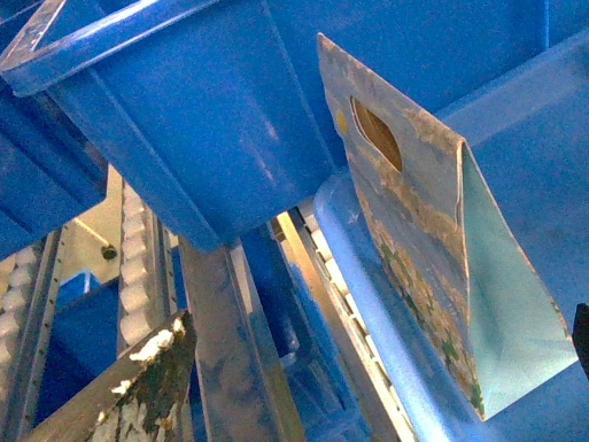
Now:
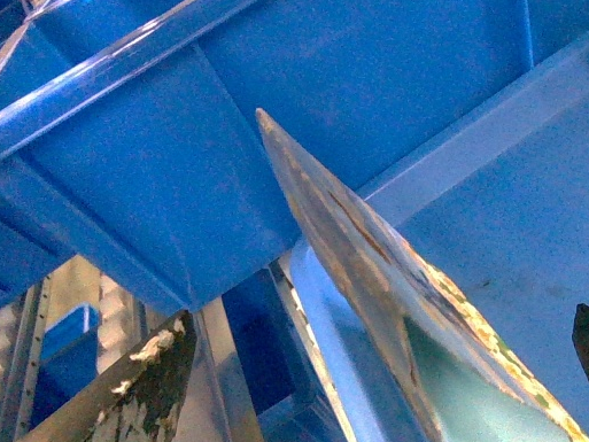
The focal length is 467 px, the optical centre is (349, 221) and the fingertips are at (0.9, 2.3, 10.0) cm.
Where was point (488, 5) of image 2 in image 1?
out of view
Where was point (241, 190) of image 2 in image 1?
[274, 134]
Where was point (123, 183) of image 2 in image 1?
[179, 110]
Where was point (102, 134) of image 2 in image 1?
[168, 61]
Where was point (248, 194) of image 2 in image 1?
[278, 140]
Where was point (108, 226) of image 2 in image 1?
[159, 150]
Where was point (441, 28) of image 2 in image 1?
[469, 4]
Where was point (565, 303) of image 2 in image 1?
[563, 243]
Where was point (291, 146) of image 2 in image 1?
[349, 66]
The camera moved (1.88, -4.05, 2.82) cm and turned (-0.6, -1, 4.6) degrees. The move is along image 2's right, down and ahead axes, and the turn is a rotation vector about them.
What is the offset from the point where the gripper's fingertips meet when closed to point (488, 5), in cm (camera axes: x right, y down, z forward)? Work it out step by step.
Match in image 1: out of view, so can't triangulate
Depth ≈ 28.2 cm
Right of the camera ≈ 8.4 cm
Down from the camera ≈ -13.3 cm
From the fingertips = (right, down, depth) - fingertips = (8.4, -13.3, 28.2) - (0.9, 2.3, 10.0) = (7.5, -15.6, 18.2) cm
Between the fingers? no
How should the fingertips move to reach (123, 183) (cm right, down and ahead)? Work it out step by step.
Match in image 1: (179, 110)
Lens distortion: small
With the camera's turn undone = (179, 110) rotated by (0.6, 1, -4.6) degrees = (179, 119)
Shift in y = 119 - 183 = -64 px
Pixels from centre = 119 - 221 = -102 px
Depth = (focal length * move down - pixels from centre * move ahead) / shift = (467 * (-4.05) - (-102) * 2.82) / (-64) = (-1891.35 - (-287.64)) / (-64) = -1603.71 / (-64) = 25.1 cm
Right of the camera = (x - centre x) * depth / focal length = (123 - 349) * 25.1 / 467 = -12.1 cm
Down from the camera = (y - centre y) * depth / focal length = (183 - 221) * 25.1 / 467 = -2.0 cm
From the fingertips = (right, down, depth) - fingertips = (-12.1, -2.0, 25.1) - (0.9, 2.3, 10.0) = (-13.0, -4.3, 15.1) cm
Between the fingers? no
